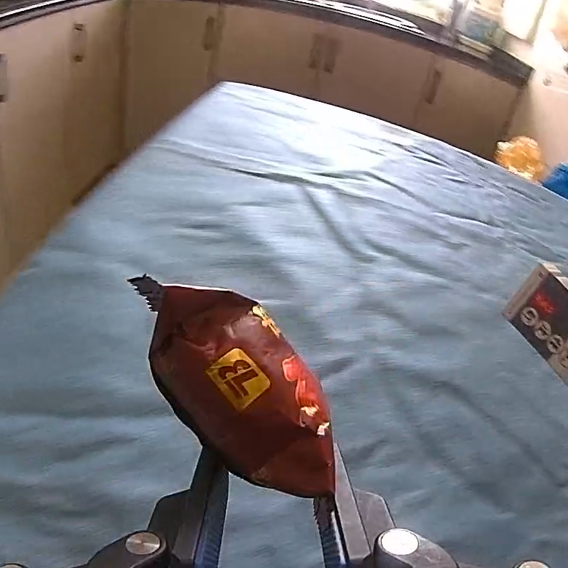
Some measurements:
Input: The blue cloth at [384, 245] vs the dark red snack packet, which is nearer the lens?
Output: the dark red snack packet
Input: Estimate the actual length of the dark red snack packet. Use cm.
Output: about 6.0 cm
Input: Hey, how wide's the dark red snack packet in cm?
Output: about 3.2 cm
